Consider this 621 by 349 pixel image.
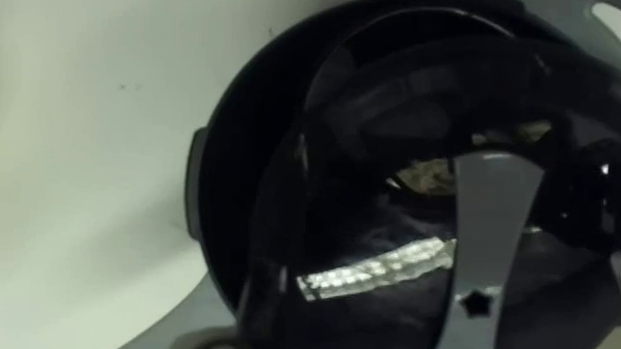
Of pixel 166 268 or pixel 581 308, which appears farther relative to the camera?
pixel 166 268

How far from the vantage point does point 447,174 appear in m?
0.158

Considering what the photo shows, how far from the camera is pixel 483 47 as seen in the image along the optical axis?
0.146 meters

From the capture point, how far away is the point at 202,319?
0.208 metres

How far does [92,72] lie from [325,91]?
5.49 inches

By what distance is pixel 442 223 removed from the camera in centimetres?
16.3

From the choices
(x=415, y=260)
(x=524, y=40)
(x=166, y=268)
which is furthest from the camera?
(x=166, y=268)

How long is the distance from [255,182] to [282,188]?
24mm

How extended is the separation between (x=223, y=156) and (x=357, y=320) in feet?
0.175

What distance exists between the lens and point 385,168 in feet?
0.517

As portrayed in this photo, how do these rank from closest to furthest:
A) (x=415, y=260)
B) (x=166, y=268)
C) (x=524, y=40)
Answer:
(x=524, y=40)
(x=415, y=260)
(x=166, y=268)

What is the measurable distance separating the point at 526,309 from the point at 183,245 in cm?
16.0

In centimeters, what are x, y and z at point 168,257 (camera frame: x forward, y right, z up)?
(29.4, -5.9, -3.4)

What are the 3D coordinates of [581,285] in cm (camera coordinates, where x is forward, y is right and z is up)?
(16.6, 6.4, -2.6)

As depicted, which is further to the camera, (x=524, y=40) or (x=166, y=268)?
(x=166, y=268)

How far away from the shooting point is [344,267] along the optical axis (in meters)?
0.169

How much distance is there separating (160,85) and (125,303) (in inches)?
3.88

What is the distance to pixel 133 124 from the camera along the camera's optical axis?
276mm

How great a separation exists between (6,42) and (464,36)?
0.616 ft

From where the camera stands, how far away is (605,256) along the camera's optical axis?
16.3 cm

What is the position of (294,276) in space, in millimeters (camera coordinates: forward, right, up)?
(154, -3, -22)

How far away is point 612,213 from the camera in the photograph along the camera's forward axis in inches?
6.24

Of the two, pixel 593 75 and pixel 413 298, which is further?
pixel 413 298
